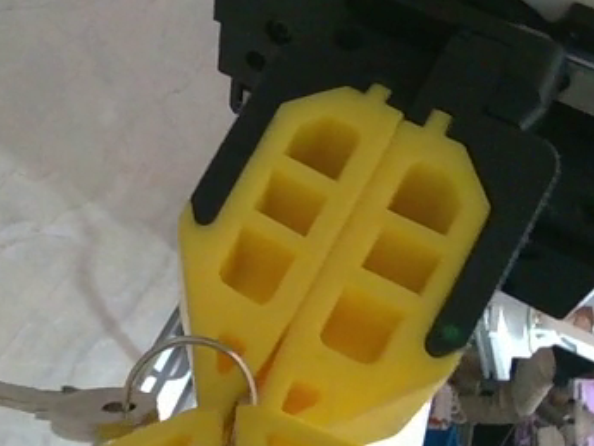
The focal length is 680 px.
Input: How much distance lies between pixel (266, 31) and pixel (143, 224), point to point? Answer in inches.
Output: About 12.5in.
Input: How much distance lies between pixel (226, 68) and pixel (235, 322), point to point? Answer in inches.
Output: About 3.1in.
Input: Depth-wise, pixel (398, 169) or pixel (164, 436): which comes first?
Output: Pixel (164, 436).
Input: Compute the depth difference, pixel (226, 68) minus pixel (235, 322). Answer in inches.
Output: About 2.2in.
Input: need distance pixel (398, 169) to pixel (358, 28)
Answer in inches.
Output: About 1.3in.
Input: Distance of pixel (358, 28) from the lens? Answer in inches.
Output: About 5.2in.
